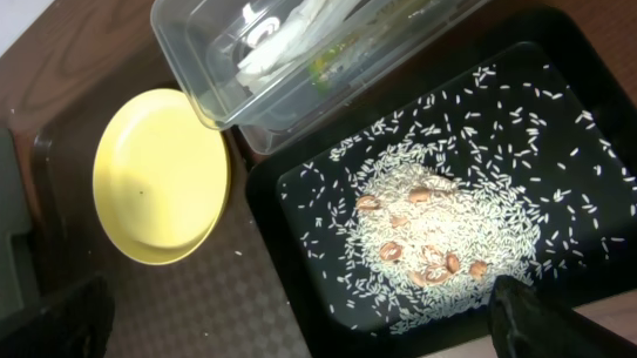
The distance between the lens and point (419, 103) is 0.32 metres.
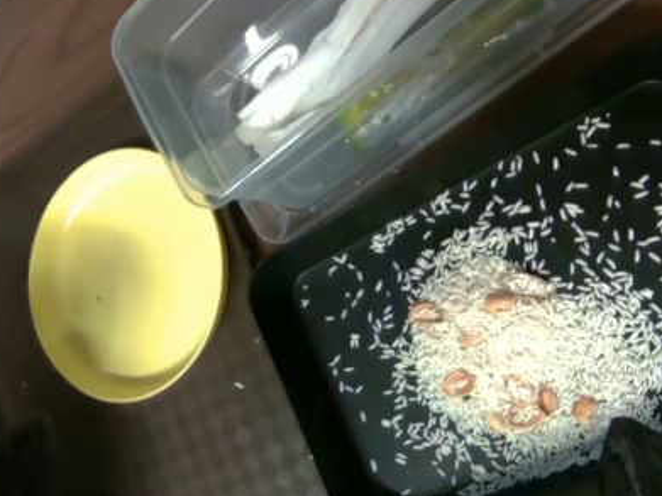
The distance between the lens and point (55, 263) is 0.44 metres.
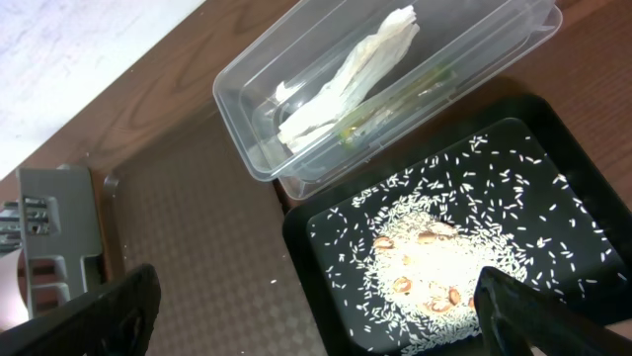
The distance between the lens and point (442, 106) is 0.32 metres.
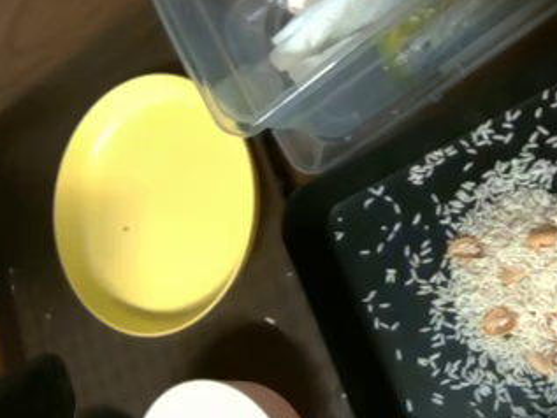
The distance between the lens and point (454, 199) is 0.32 metres.
